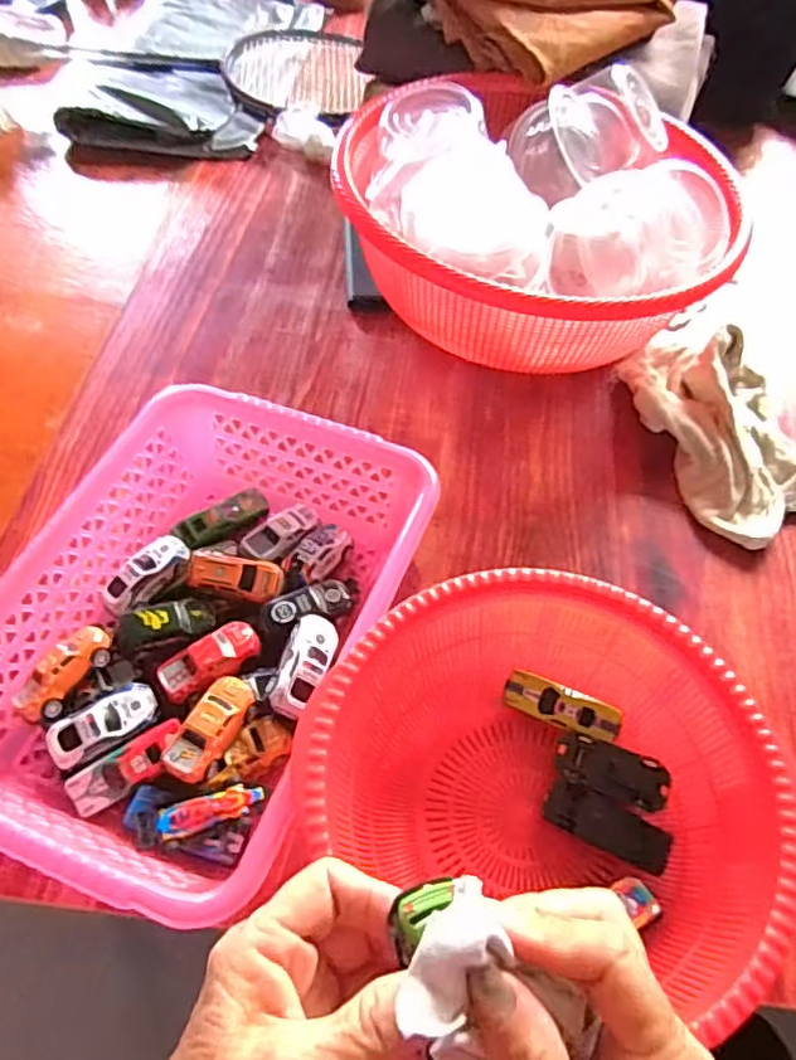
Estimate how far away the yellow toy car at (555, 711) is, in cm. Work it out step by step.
Edges: (504, 685), (620, 729)
Actual size: about 7.7 cm
Apparent size = sqrt((620 - 504)^2 + (729 - 685)^2) = 124 px
Focal length: about 720 px
Depth = focal length * actual size / apparent size = 720 * 7.7 / 124 = 44.7 cm
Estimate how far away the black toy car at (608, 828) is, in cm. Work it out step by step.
Edges: (547, 795), (669, 856)
Actual size: about 7.9 cm
Apparent size = sqrt((669 - 547)^2 + (856 - 795)^2) = 136 px
Depth = focal length * actual size / apparent size = 720 * 7.9 / 136 = 41.8 cm
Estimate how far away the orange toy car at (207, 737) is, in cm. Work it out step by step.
Edges: (243, 680), (175, 779)
Actual size: about 7.0 cm
Apparent size = sqrt((243 - 175)^2 + (779 - 680)^2) = 120 px
Depth = focal length * actual size / apparent size = 720 * 7.0 / 120 = 42.0 cm
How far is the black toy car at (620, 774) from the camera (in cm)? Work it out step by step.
Edges: (558, 751), (668, 793)
Actual size: about 6.9 cm
Apparent size = sqrt((668 - 558)^2 + (793 - 751)^2) = 118 px
Depth = focal length * actual size / apparent size = 720 * 6.9 / 118 = 42.1 cm
